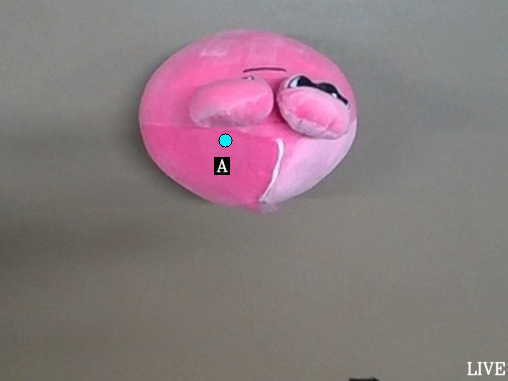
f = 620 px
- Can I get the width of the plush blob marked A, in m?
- Just about 0.161 m.
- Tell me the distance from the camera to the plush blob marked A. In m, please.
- About 0.483 m from the camera.
